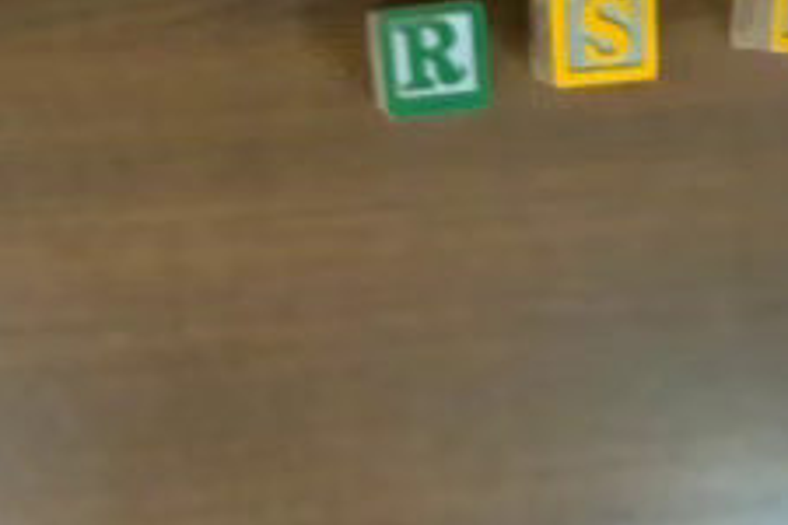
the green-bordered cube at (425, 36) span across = 3.4 cm
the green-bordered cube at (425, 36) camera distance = 32.0 cm
